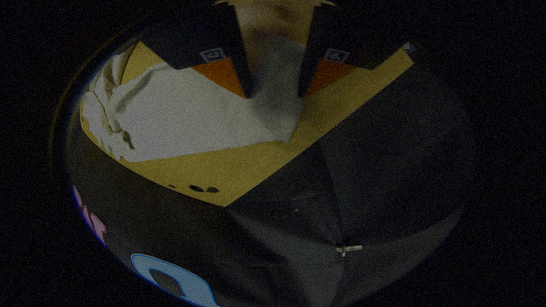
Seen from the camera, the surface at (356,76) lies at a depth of 11.9 cm.
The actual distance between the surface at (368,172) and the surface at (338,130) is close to 22.7 cm.
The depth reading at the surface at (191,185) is 35.1 cm.
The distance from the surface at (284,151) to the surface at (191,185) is 32.0 cm.
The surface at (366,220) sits 30.7 cm from the camera.
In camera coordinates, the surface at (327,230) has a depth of 38.0 cm.
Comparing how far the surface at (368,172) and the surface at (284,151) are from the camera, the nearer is the surface at (284,151).
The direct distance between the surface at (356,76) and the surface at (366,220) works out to 45.3 cm.
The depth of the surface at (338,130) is 50.5 cm.
